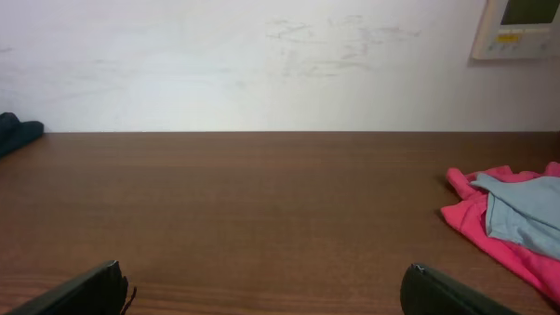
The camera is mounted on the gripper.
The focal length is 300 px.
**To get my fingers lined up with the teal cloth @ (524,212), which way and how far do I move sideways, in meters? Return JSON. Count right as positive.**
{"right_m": 0.301}

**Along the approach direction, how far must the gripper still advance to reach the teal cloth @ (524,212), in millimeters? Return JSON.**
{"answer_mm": 223}

